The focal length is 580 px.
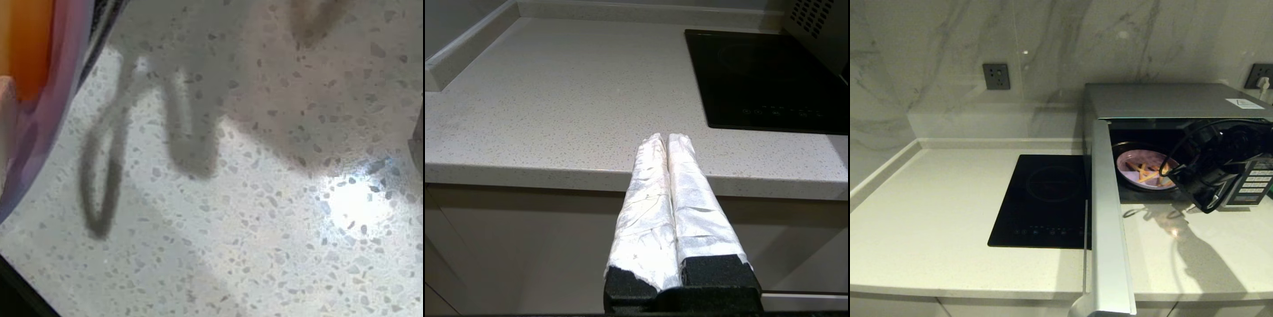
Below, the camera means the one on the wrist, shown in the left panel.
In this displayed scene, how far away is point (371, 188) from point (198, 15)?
0.07m

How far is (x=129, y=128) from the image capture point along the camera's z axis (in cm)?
20.6

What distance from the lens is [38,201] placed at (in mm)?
239

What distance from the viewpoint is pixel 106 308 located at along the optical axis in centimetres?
25.2

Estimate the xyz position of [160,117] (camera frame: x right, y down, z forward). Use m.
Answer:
(-0.018, -0.014, 0.198)

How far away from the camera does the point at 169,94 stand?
0.19 meters

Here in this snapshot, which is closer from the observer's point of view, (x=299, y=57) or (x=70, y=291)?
(x=299, y=57)

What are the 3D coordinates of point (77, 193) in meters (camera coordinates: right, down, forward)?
(-0.054, 0.014, 0.228)

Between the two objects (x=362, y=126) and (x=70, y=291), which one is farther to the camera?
(x=70, y=291)

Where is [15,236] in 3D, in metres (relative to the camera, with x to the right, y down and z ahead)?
(-0.089, 0.035, 0.255)

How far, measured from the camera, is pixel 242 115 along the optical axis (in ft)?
0.61

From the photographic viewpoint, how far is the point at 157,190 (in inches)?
8.37

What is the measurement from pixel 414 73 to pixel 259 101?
1.78 inches

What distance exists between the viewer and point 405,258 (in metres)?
0.19

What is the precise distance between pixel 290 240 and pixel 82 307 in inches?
4.26

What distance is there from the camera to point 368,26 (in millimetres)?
164

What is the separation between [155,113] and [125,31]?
1.18 inches

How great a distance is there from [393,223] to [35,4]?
0.420 feet

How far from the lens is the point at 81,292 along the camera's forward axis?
254mm
